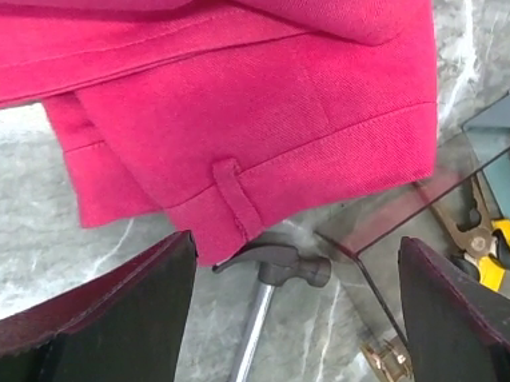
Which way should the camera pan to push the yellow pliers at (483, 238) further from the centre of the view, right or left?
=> left
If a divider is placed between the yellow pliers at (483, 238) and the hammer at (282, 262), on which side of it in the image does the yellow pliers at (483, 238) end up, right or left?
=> right
